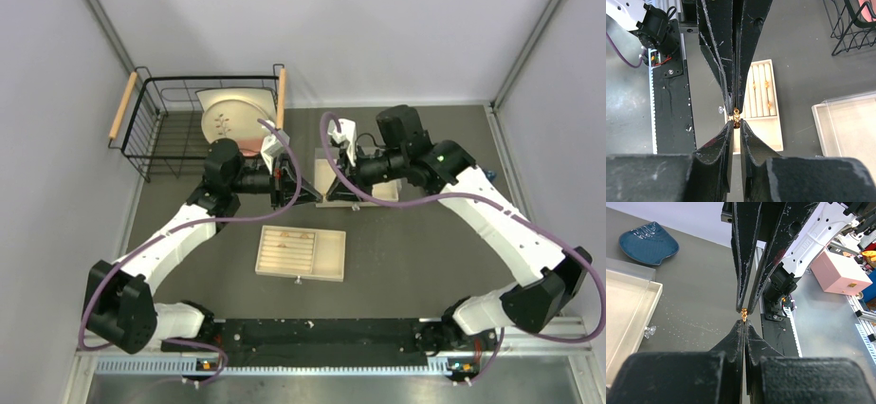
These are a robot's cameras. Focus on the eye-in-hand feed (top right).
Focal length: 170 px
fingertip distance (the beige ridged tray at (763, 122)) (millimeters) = 277
